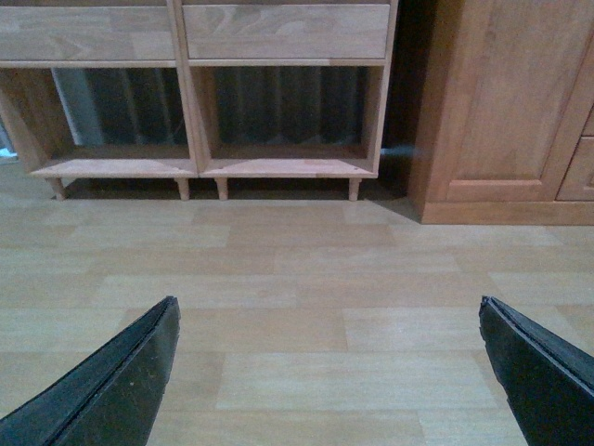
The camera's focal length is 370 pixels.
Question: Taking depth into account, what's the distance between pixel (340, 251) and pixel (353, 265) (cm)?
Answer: 6.8 cm

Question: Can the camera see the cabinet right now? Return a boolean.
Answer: True

